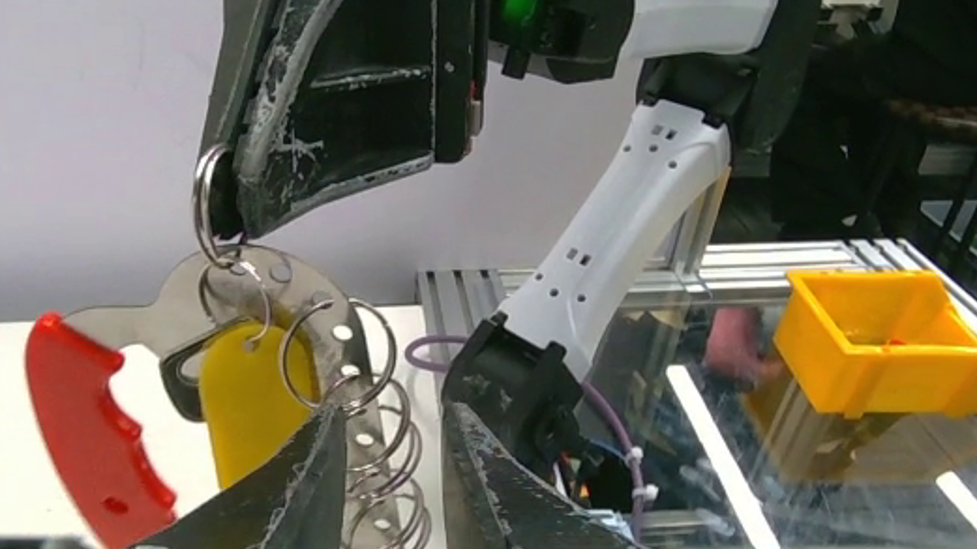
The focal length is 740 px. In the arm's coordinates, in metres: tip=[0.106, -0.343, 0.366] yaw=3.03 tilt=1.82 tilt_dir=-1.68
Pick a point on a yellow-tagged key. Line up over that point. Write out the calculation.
Yellow-tagged key: pixel (252, 415)
Spot straight below the gripper: below the picture
Offset right in the picture: about -0.029 m
Offset up in the picture: about 0.000 m
Picture right, in the arm's axes = (cos(yaw), sin(yaw)) = (cos(3.03), sin(3.03)) = (-0.994, 0.111)
Picture up, in the arm's axes = (-sin(yaw), cos(yaw)) = (-0.111, -0.994)
Move = offset right * picture right + offset up * picture up = -0.029 * (-0.994, 0.111) + 0.000 * (-0.111, -0.994) = (0.029, -0.003) m
Target = tip + move = (0.106, -0.343) + (0.029, -0.003) = (0.135, -0.346) m
Length of the move = sqrt(0.029^2 + (-0.003)^2) = 0.029 m
Lined up already (within 0.02 m)? 0.029 >= 0.02, so no
